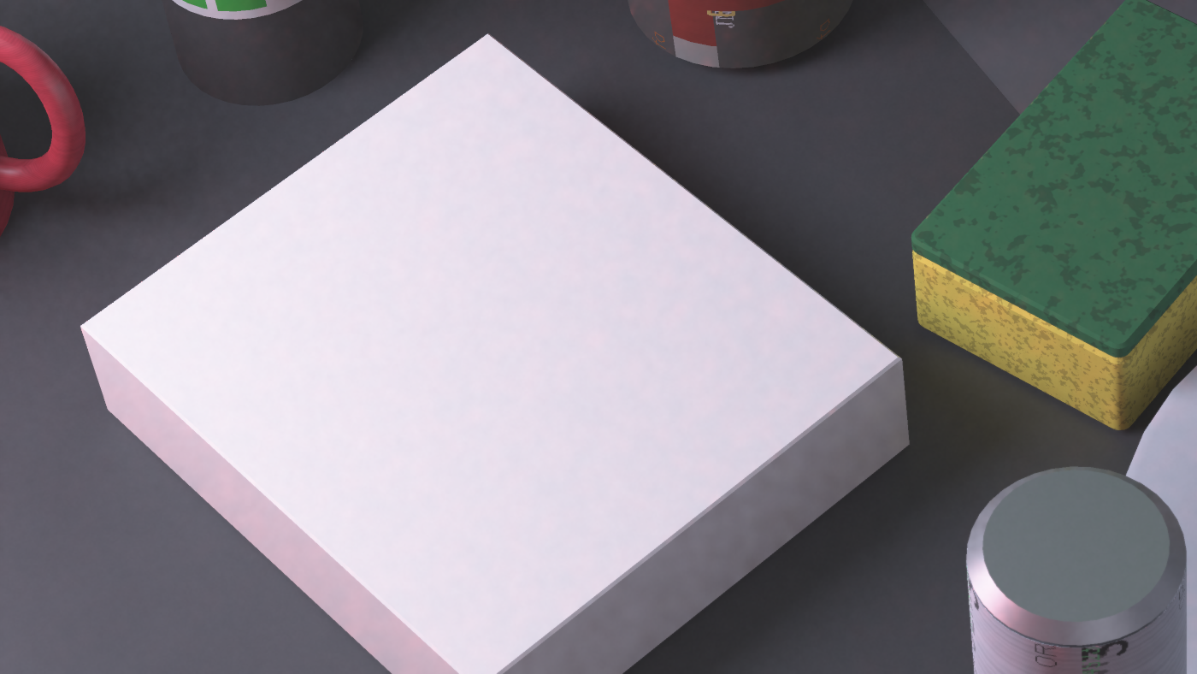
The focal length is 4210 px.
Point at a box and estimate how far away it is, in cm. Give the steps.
Pixel: (498, 383)
Edges: (303, 591), (681, 184)
Apparent size = √((681 − 303)² + (591 − 184)²) = 555 px
True size ≈ 16.1 cm
Distance = focal length × true size / apparent size = 4210 × 16.1 / 555 = 122.1 cm
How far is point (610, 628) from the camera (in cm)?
114.9
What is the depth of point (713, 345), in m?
1.185
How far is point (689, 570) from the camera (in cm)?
116.1
